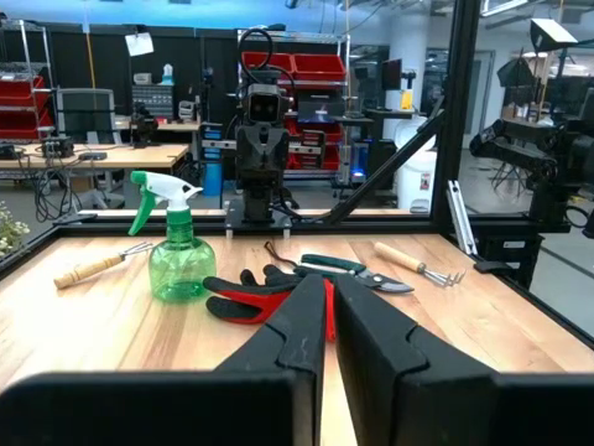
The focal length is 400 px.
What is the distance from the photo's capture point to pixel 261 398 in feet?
0.115

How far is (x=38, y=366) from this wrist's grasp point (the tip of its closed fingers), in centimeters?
39.2

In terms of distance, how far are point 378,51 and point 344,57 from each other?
0.397m

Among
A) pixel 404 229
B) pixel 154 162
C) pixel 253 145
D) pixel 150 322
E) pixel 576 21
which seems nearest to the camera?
pixel 150 322

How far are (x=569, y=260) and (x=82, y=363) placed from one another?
137.72 inches

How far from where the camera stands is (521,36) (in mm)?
5228

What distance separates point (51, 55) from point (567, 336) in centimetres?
536.1

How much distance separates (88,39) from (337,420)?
17.130ft

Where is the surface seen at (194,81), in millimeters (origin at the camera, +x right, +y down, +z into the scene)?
(-1202, -1668, 4715)

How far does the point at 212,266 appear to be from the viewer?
20.71 inches

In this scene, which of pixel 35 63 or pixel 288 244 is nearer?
pixel 288 244

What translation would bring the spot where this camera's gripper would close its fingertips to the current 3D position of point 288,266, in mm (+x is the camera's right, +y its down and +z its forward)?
(-22, 49, 519)

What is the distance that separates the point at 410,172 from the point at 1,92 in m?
4.435

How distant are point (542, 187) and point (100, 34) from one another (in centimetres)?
497.6

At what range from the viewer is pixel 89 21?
4420 millimetres

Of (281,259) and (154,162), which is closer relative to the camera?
(281,259)

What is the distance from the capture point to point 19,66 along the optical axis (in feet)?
14.306

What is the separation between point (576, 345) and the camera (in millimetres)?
444

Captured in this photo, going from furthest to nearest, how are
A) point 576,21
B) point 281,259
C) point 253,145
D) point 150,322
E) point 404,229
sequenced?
point 576,21 > point 404,229 > point 281,259 > point 253,145 > point 150,322

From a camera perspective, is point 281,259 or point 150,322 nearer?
point 150,322

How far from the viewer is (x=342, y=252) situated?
695 mm

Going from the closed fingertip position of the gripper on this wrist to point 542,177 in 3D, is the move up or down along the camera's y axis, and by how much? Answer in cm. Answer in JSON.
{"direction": "up", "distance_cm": 11.1}

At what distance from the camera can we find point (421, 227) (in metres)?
0.807

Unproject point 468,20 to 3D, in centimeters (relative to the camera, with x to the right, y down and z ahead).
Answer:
(29.6, -34.9, 69.0)

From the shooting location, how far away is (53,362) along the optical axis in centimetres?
38.7

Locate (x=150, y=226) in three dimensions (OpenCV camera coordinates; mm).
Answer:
(-275, 6, 750)

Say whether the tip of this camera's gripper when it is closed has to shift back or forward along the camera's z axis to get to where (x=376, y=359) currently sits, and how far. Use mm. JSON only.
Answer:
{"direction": "back", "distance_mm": 41}
